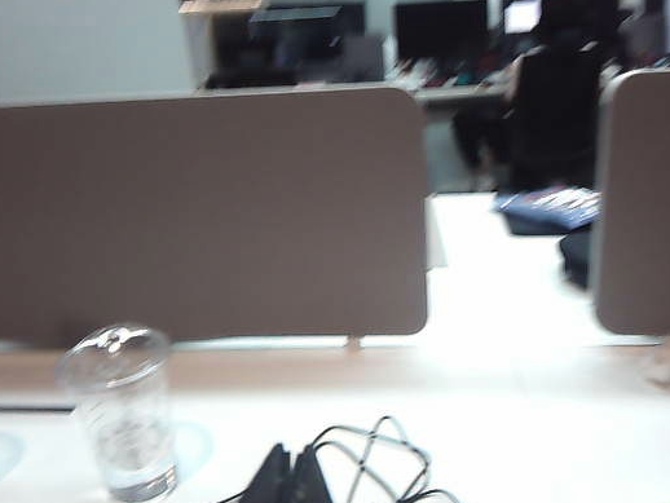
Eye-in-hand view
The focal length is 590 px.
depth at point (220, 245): 73 cm
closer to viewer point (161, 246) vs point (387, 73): point (161, 246)
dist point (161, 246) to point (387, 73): 333 cm
